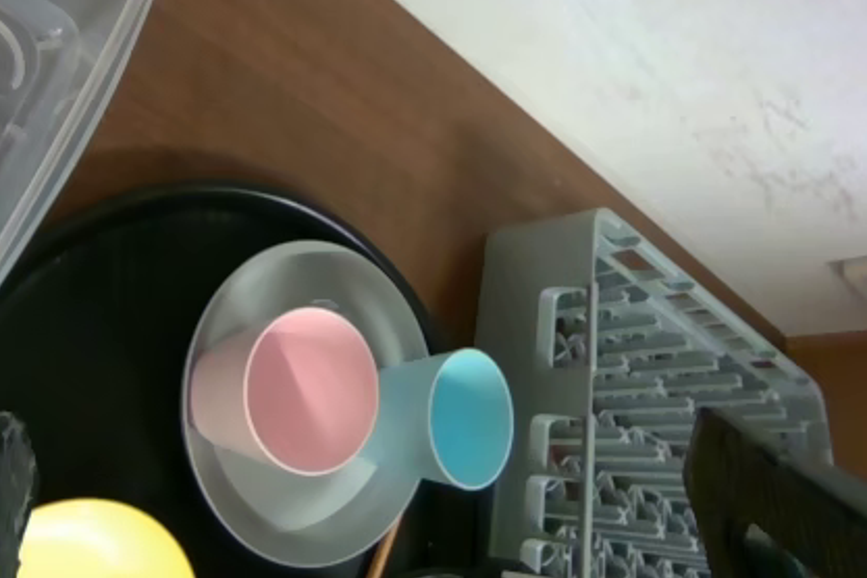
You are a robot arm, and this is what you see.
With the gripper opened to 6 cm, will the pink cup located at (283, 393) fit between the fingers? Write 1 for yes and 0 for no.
0
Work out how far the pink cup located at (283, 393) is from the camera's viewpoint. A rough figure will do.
Looks like 33 cm.
